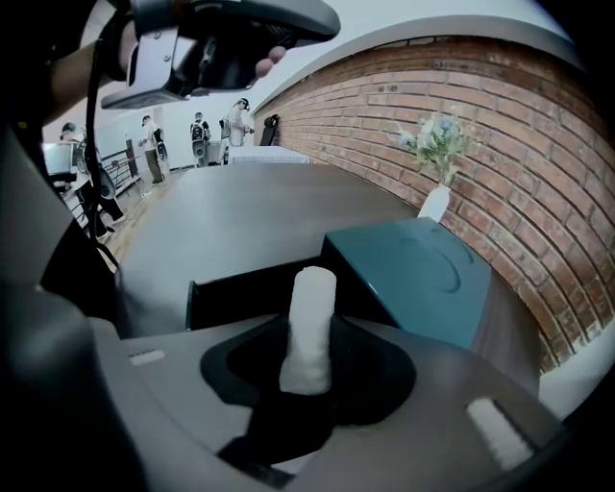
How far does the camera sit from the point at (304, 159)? 105.4 cm
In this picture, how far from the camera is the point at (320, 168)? 71.0 cm
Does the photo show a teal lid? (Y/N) Y
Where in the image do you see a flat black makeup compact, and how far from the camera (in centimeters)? I can't answer that: there isn't a flat black makeup compact in the photo.
